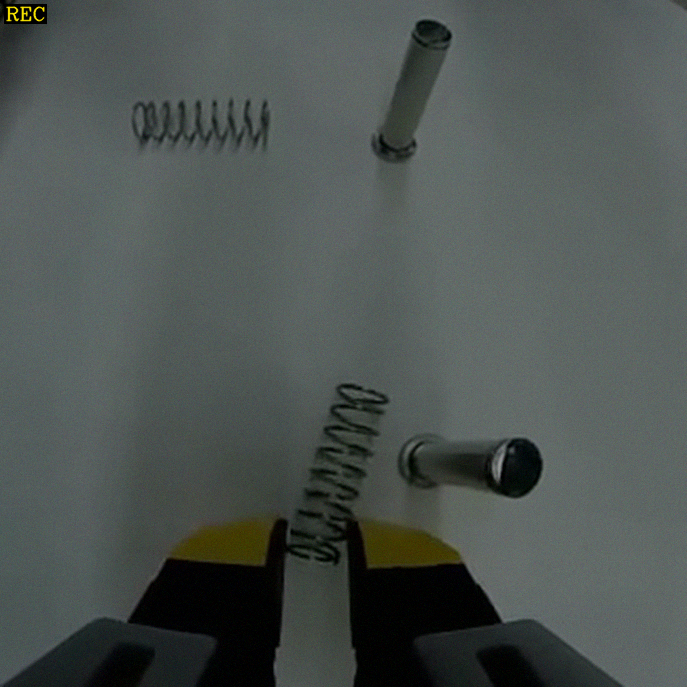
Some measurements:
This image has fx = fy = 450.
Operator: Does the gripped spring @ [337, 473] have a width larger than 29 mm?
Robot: no
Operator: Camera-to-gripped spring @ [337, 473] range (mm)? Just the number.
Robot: 128
